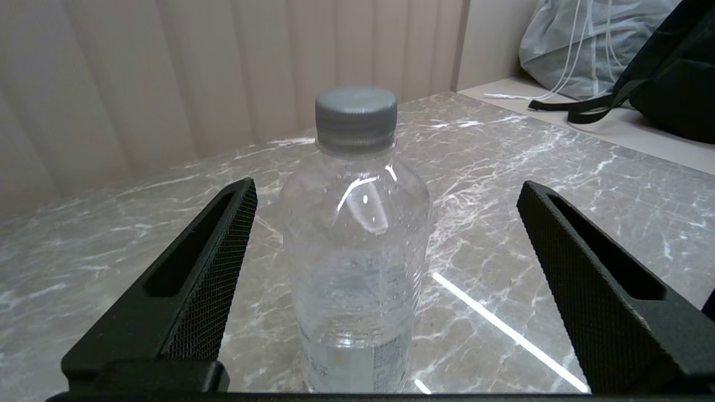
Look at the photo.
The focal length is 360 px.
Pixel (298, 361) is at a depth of 23.4 centimetres.
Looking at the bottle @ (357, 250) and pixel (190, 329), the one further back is the bottle @ (357, 250).
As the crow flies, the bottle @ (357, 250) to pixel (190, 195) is 32.1 centimetres.
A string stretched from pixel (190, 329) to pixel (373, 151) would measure 8.3 centimetres.
